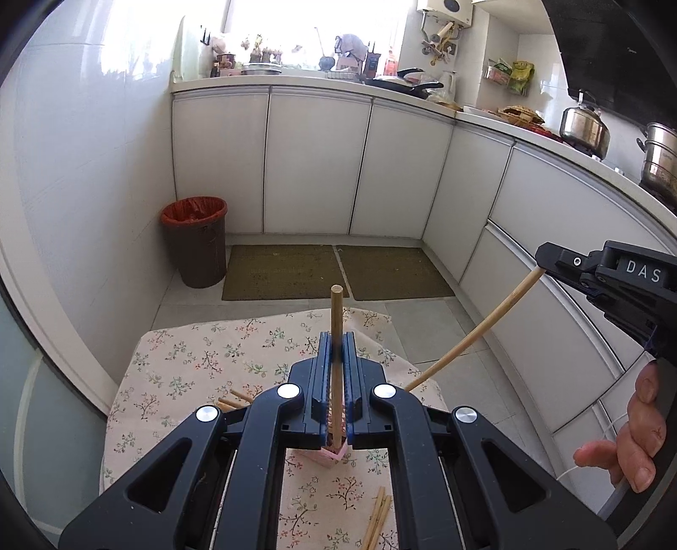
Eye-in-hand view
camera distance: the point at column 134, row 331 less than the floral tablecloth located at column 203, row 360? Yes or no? no
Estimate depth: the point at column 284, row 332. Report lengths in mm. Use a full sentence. The point at column 284, row 332 is at a depth of 502 mm.
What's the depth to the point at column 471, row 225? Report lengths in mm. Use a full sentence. The depth of the point at column 471, row 225 is 955 mm.
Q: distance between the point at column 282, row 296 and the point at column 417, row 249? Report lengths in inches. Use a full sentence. The point at column 417, row 249 lies at a distance from the point at column 282, row 296 of about 32.2 in.
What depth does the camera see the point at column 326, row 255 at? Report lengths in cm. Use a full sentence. The estimated depth of the point at column 326, row 255 from the camera is 123.6 cm.
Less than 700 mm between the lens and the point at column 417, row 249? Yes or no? no
